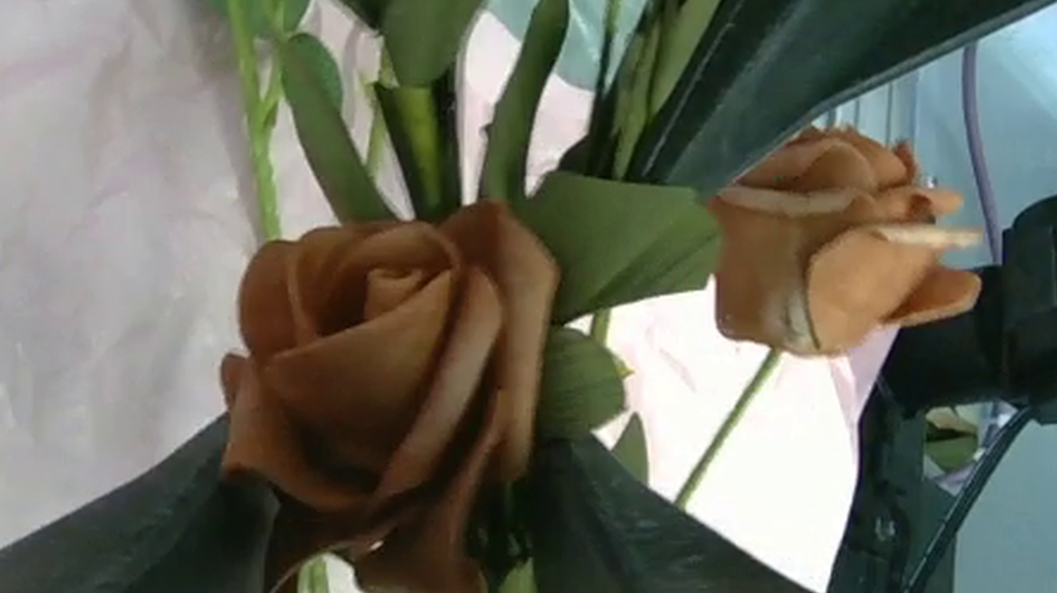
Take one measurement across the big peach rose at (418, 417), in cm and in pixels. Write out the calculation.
True span ≈ 3.6 cm
Edge pixels: (226, 449), (536, 399)
Apparent span = √((536 - 226)² + (449 - 399)²) = 314 px
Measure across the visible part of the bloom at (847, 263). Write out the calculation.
True span ≈ 3.7 cm
Edge pixels: (839, 130), (852, 344)
Apparent span = √((852 - 839)² + (344 - 130)²) = 214 px
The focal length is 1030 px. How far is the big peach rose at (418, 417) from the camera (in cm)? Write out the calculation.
Distance from the camera = focal length × true span / apparent span = 1030 × 3.6 / 314 = 11.8 cm
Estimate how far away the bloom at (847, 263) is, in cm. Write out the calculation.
Distance from the camera = focal length × true span / apparent span = 1030 × 3.7 / 214 = 17.8 cm
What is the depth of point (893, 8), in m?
0.131
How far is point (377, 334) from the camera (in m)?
0.113
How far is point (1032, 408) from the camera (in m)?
0.422
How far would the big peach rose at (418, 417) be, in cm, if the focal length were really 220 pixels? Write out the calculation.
Distance from the camera = focal length × true span / apparent span = 220 × 3.6 / 314 = 2.5 cm
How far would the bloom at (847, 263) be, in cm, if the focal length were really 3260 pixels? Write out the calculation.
Distance from the camera = focal length × true span / apparent span = 3260 × 3.7 / 214 = 56.4 cm
